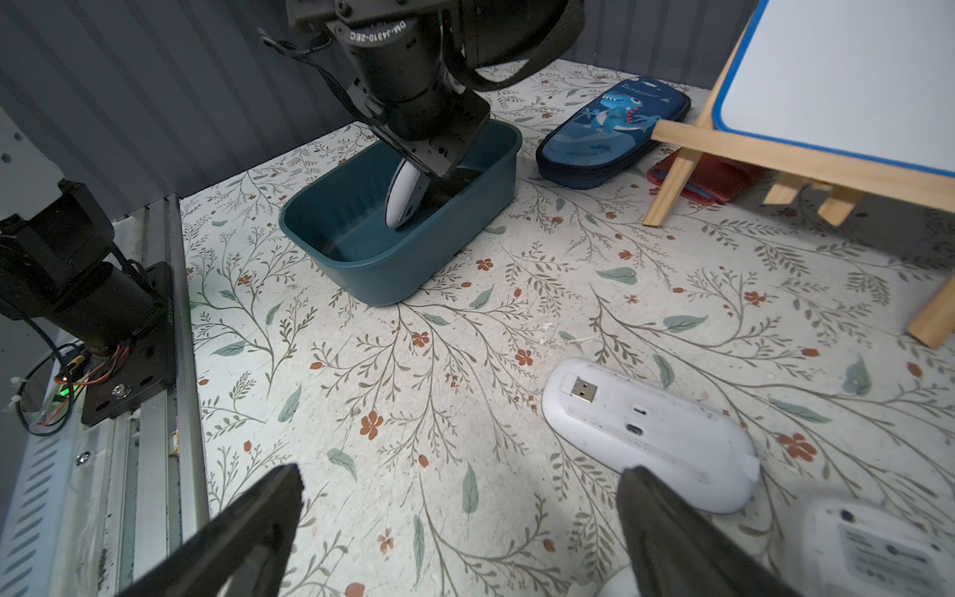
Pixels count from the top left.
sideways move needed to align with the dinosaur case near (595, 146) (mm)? right: 140 mm
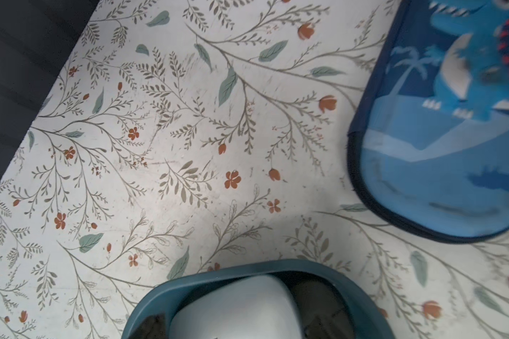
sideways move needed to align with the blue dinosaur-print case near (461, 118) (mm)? right: 142 mm
